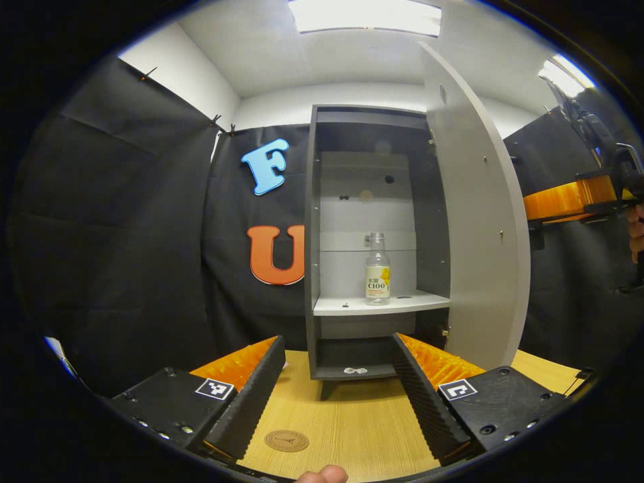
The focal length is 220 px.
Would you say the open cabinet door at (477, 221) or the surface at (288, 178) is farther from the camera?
the surface at (288, 178)

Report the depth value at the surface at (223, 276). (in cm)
93.5 centimetres

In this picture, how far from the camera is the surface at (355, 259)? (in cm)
71.9 centimetres

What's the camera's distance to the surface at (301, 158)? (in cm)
103.8 centimetres

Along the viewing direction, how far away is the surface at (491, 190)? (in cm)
29.1 centimetres

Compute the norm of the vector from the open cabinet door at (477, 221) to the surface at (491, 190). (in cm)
8.0 centimetres

